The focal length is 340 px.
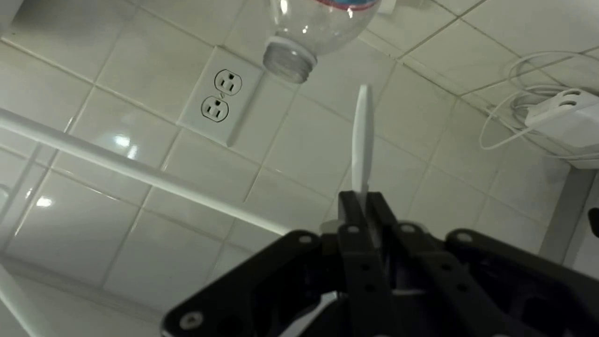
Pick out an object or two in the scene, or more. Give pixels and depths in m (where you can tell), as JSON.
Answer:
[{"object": "white hanger bar", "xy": [116, 161]}, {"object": "outlet", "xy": [220, 96], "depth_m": 0.438}]

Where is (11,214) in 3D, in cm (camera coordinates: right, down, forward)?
(-33.3, 5.0, 39.4)

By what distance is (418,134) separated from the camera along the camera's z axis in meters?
0.503

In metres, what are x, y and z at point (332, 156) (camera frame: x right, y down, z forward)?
(0.042, -0.020, 0.474)

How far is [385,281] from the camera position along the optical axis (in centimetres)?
9.2

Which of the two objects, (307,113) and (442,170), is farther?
(442,170)

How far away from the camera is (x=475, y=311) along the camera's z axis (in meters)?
0.078

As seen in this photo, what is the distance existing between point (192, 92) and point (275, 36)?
0.955 ft

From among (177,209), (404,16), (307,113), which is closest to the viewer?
(404,16)

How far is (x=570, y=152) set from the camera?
52.2 cm

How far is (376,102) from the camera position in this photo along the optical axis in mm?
488

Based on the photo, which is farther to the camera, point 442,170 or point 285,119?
point 442,170

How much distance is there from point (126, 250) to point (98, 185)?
0.086 meters

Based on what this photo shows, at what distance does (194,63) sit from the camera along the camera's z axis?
43.3 cm

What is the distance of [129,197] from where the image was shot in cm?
41.9

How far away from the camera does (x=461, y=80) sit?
474mm

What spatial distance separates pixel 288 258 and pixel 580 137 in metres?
0.465

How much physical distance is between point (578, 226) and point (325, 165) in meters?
0.408
